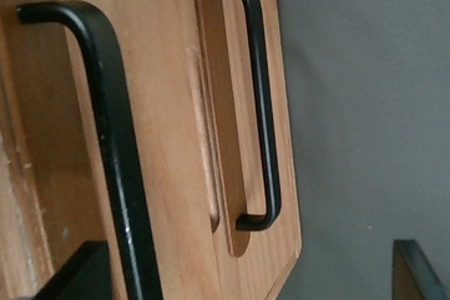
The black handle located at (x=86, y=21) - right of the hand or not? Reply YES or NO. NO
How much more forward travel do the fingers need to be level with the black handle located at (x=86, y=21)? 1.5 cm
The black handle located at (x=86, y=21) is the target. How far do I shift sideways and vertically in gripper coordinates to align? left by 5.4 cm; up by 7.3 cm
